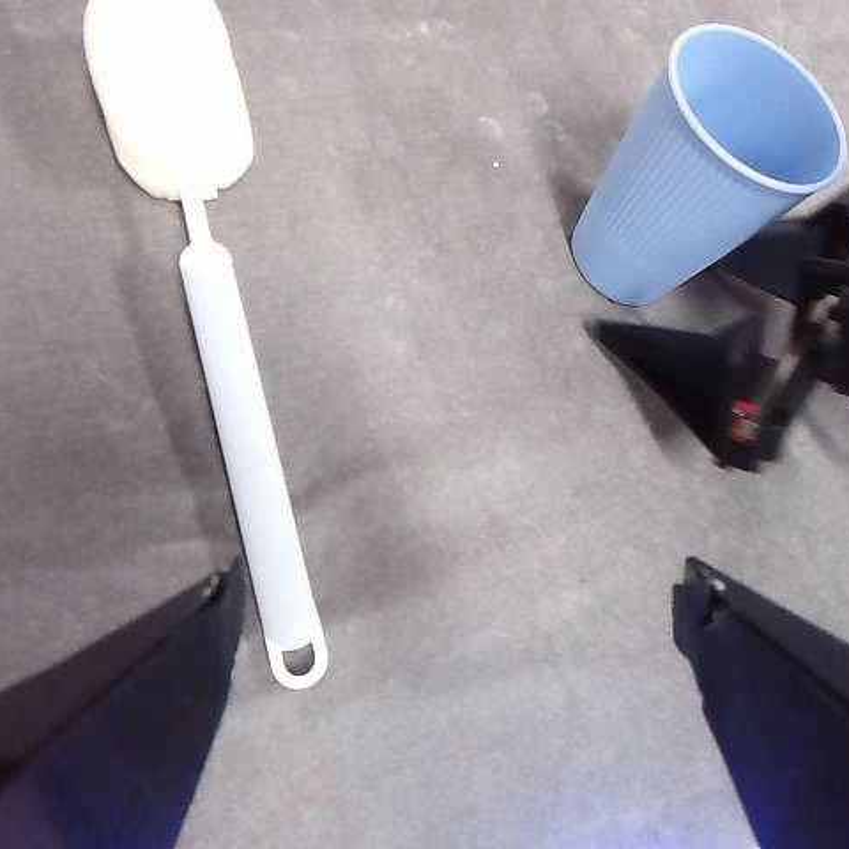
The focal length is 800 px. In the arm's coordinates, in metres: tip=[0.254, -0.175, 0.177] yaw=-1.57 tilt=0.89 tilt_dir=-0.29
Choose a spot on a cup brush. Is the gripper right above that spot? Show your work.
Cup brush: pixel (236, 444)
Going straight down, the gripper lands at: (299, 724)
Offset right in the image ≈ -0.034 m
Offset up in the image ≈ 0.091 m
Image right, in the arm's axes = (cos(yaw), sin(yaw)) = (cos(-1.57), sin(-1.57)) = (0.001, -1.000)
Image up, in the arm's axes = (-sin(yaw), cos(yaw)) = (1.000, 0.001)
Move = offset right × image right + offset up × image up = -0.034 × (0.001, -1.000) + 0.091 × (1.000, 0.001) = (0.091, 0.034) m
Target = tip + move = (0.254, -0.175) + (0.091, 0.034) = (0.345, -0.141) m
Length of the move = √(0.091² + 0.034²) = 0.097 m
Lined up (within 0.02 m)? 0.097 ≥ 0.02, so no
